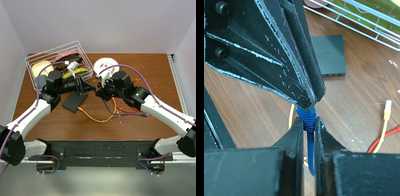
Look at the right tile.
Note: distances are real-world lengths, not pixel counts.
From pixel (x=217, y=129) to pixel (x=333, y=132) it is 28.0 centimetres.
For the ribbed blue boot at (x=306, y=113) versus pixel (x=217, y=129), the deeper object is pixel (x=217, y=129).
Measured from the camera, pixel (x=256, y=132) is 38.3 centimetres away.
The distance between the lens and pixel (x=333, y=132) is 36.1 centimetres.
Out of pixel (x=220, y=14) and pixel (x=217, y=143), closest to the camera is pixel (x=220, y=14).
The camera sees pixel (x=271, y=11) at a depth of 8.2 centimetres.
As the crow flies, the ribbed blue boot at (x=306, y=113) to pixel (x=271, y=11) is 7.1 centimetres.
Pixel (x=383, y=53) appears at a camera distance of 38.6 centimetres.
